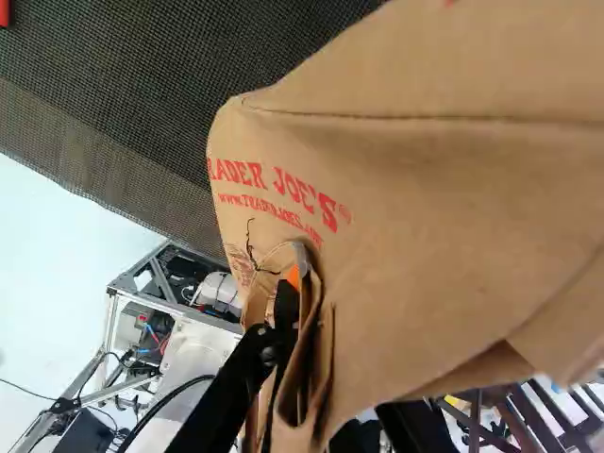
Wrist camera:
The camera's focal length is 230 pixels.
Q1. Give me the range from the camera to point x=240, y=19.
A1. 30.2 cm.

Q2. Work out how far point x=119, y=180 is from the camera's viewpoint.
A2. 35.2 cm.

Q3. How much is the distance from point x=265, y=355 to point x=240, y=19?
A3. 41.2 cm.

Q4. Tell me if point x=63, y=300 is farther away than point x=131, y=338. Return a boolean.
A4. True

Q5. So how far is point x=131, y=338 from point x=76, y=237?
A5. 80.9 cm.

